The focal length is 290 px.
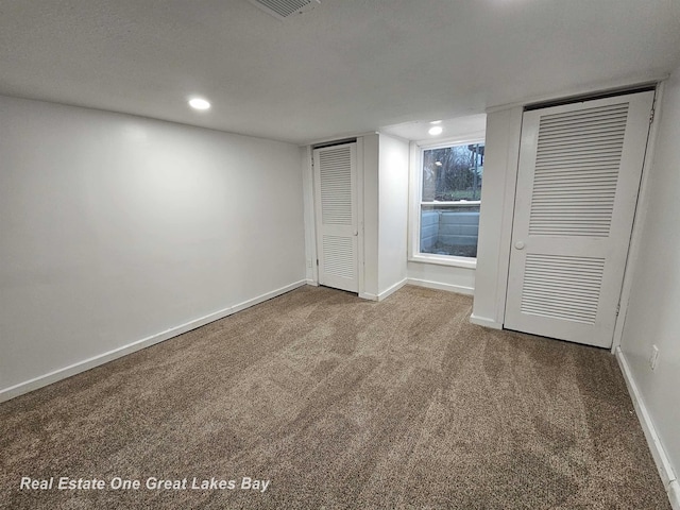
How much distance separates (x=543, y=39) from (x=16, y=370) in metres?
3.83

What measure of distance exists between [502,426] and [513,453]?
18cm

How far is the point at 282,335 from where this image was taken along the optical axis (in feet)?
9.37

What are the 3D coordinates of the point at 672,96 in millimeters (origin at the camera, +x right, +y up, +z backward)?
(2095, 1002, -1820)

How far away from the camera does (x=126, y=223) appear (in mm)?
2496

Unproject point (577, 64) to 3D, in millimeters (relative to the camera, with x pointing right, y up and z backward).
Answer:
(1392, 1118, -1691)

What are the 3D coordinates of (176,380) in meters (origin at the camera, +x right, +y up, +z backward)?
(-1.24, -0.96, -2.19)

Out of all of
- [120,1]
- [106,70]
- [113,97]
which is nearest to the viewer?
[120,1]

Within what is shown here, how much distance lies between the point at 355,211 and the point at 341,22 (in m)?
2.52

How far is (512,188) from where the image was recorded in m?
2.59

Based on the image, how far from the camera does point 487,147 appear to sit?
2.67 m

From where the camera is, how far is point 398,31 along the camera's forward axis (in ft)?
4.33

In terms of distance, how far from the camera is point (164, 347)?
2.68m

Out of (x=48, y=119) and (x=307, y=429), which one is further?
(x=48, y=119)

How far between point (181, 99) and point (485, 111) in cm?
251

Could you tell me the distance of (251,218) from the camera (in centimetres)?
354

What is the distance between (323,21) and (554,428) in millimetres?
2426

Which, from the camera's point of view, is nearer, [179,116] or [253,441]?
[253,441]

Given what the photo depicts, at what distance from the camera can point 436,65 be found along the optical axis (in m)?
1.67

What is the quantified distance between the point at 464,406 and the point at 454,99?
222 cm

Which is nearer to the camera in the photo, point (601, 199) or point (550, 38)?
point (550, 38)

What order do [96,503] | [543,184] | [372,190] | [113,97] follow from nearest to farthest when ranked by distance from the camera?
[96,503], [113,97], [543,184], [372,190]

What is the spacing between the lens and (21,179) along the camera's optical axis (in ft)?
6.51
